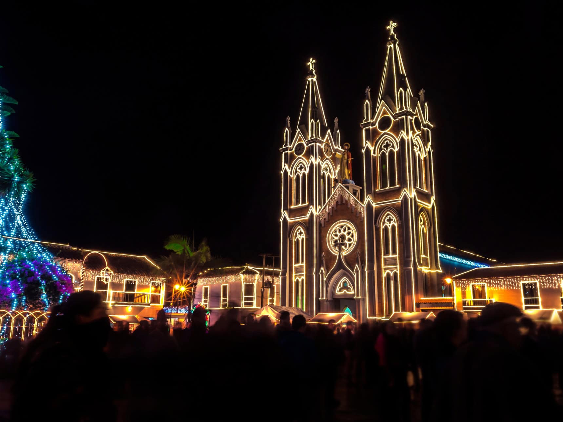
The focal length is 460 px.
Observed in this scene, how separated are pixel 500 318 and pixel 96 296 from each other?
10.0ft

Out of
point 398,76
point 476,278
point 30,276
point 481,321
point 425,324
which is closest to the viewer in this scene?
point 481,321

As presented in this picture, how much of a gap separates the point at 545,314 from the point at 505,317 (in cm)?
1170

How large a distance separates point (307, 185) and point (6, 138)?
103ft

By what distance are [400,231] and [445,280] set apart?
19.3 feet

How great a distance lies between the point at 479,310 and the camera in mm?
33356

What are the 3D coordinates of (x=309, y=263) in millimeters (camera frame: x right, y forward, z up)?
(2457, 41238, -4675)

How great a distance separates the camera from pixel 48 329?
3310 millimetres

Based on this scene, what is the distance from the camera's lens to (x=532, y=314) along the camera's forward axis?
20.6 metres

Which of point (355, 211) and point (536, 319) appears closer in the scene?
point (536, 319)

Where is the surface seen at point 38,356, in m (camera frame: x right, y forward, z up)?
(-1.55, 2.94, -0.93)

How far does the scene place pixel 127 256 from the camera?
142 feet

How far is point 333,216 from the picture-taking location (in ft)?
136

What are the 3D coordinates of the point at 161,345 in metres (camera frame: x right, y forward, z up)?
(-0.97, 3.74, -1.09)

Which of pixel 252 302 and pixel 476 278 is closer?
pixel 476 278

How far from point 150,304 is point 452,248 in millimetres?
30308

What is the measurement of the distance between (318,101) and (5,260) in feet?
117

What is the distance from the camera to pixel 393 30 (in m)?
42.6

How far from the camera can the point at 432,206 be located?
3862 centimetres

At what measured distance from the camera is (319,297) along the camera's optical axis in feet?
130

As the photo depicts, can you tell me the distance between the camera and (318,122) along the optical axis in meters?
45.1

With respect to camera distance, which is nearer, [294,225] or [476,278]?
[476,278]

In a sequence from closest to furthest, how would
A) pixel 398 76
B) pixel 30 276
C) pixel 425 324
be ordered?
1. pixel 425 324
2. pixel 30 276
3. pixel 398 76
